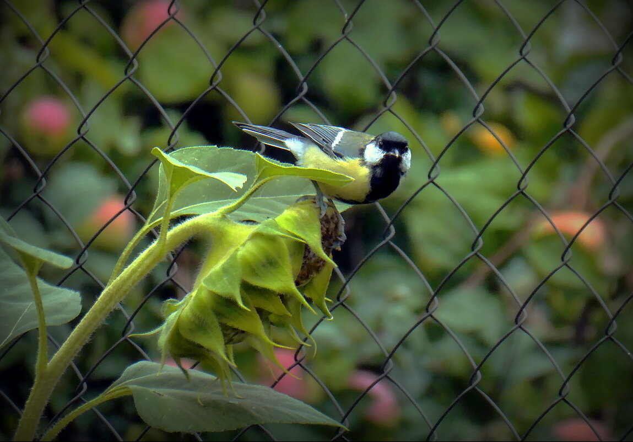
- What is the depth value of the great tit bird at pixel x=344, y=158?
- The great tit bird at pixel x=344, y=158 appears at a camera distance of 71 cm.
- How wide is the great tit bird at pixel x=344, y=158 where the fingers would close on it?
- Width-wise, the great tit bird at pixel x=344, y=158 comes in at 5 cm.
